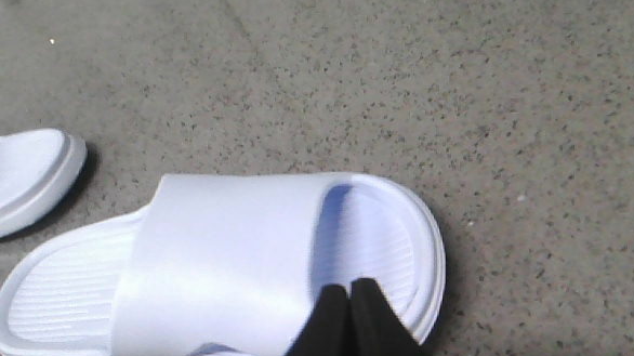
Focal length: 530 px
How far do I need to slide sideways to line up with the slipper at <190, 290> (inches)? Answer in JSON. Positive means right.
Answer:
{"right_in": -2.4}
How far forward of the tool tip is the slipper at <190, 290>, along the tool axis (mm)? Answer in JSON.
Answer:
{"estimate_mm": 80}
